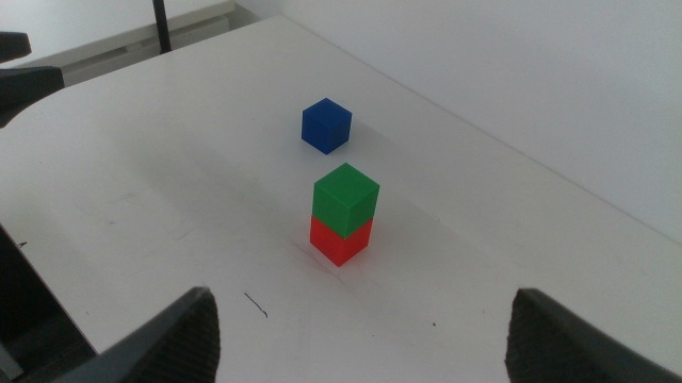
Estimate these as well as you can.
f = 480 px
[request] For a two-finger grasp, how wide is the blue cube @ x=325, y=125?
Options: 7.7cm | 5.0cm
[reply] 7.7cm
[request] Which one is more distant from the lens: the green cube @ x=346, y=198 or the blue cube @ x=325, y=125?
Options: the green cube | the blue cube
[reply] the blue cube
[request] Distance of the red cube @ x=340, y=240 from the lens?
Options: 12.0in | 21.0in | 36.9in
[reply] 21.0in
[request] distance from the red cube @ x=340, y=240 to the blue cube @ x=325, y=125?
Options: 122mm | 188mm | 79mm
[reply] 188mm
